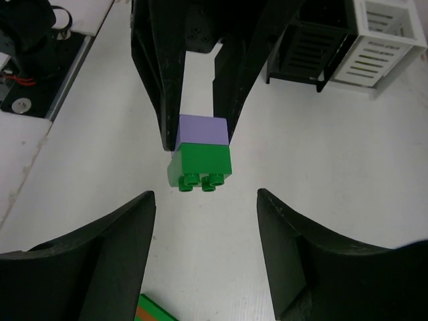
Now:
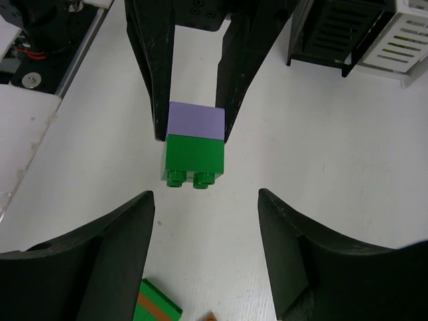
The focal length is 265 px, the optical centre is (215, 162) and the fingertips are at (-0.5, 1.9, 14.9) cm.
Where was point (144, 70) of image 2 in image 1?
[151, 89]
